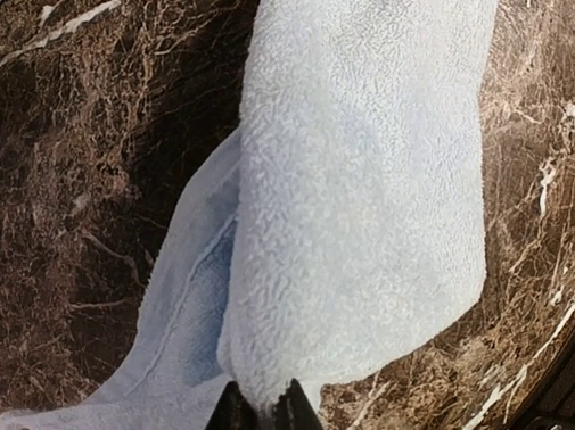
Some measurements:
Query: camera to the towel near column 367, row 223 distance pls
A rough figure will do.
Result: 0.13 m from the camera.
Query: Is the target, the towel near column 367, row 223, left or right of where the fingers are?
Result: Should be right.
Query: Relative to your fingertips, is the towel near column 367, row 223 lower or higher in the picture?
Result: In the picture, the towel near column 367, row 223 appears higher than the fingertips.
